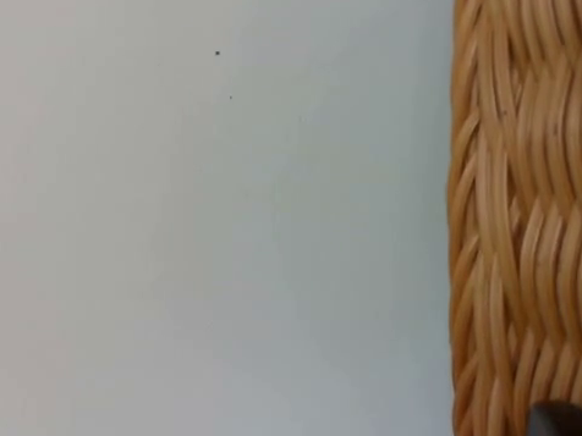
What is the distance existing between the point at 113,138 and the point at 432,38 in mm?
150

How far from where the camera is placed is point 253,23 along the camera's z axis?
0.957ft

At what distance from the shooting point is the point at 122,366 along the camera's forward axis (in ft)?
0.869

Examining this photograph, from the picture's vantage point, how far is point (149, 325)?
270 millimetres

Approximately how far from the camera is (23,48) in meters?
0.254

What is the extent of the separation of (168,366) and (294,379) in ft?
0.169

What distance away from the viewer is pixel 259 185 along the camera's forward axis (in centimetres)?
29.1

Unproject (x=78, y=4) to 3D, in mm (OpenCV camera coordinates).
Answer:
(-71, -72, 262)

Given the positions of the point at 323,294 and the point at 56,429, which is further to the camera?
the point at 323,294

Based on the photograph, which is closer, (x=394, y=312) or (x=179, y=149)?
(x=179, y=149)

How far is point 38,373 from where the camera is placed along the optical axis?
25.2 centimetres

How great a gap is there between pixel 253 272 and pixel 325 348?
0.147ft

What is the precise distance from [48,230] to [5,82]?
49 mm

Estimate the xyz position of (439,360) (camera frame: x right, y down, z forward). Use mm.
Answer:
(66, 63, 328)

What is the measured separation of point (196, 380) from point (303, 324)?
0.048 metres

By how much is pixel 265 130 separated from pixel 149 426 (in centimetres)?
11.8

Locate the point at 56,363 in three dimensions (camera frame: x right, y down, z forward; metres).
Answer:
(-0.078, 0.049, 0.255)

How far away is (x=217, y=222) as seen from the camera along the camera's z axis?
0.282 m

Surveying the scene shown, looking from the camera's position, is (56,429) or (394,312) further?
(394,312)

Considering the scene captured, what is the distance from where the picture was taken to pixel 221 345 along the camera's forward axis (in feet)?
0.924

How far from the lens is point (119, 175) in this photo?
0.266m
